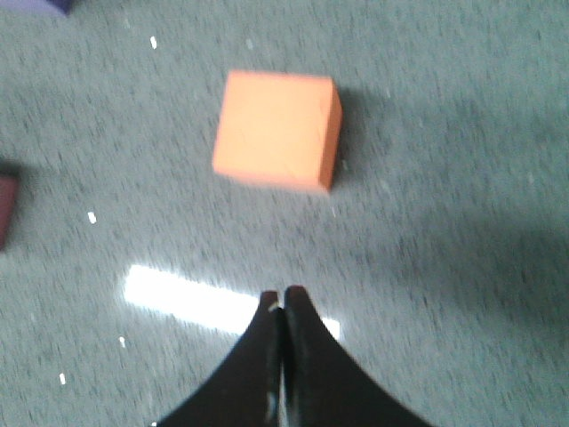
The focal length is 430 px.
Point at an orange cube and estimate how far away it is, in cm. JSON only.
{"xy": [277, 131], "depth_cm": 24.1}
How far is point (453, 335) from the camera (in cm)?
26.5
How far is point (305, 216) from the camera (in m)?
0.29
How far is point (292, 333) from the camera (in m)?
0.09
